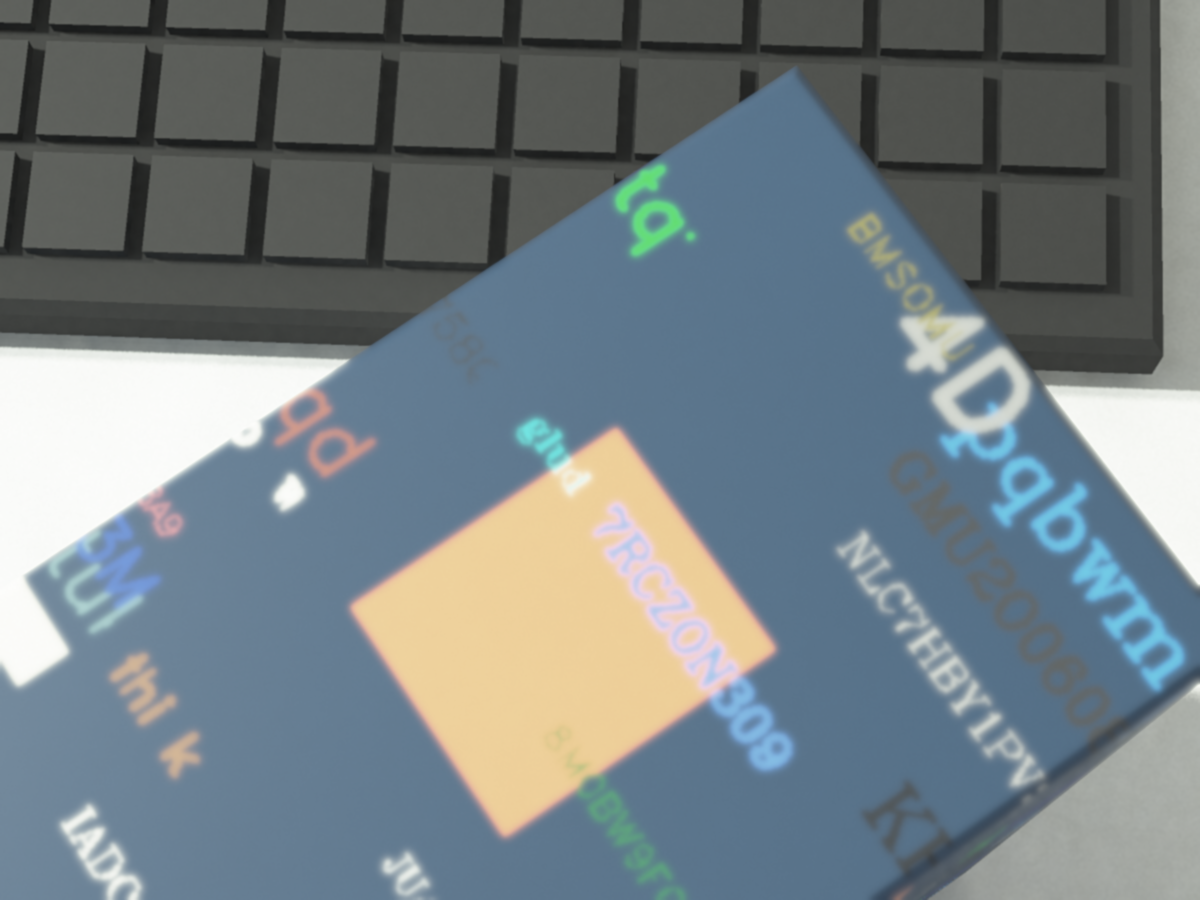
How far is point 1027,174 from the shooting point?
37.3cm

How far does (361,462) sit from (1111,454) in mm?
220

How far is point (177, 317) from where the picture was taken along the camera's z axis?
1.229 ft

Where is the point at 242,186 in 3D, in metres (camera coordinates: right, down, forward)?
(-0.056, -0.041, 0.375)

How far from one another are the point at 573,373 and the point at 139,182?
0.21 meters

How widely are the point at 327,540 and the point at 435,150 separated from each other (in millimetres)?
207

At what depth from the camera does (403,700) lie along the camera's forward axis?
174 millimetres

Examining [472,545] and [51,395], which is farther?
[51,395]

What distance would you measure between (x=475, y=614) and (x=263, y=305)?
205 mm

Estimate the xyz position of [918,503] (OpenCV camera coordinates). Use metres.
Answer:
(0.023, 0.004, 0.176)

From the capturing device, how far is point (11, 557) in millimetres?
379

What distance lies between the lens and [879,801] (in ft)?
0.56

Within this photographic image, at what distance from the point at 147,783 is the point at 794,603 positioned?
0.05 meters

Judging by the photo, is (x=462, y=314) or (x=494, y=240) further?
(x=494, y=240)

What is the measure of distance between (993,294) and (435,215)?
0.286 ft

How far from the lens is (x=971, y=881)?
0.36 metres

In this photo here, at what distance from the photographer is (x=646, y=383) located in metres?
0.18

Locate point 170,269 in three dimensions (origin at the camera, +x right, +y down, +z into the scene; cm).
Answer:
(-6.7, -2.8, 37.5)

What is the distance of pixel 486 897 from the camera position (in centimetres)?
17.0

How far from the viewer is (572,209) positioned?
0.37 m
